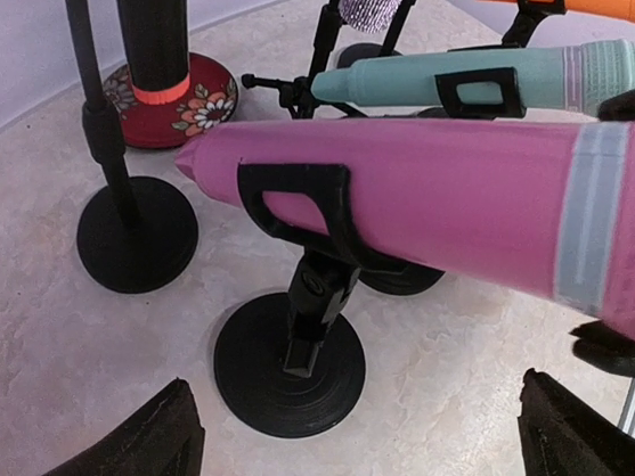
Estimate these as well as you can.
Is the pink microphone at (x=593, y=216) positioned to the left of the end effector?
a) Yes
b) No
b
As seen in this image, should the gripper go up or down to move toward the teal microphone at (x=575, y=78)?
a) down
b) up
b
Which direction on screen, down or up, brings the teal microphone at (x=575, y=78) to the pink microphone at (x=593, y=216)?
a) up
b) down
b
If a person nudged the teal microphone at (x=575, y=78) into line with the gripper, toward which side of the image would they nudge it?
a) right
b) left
b
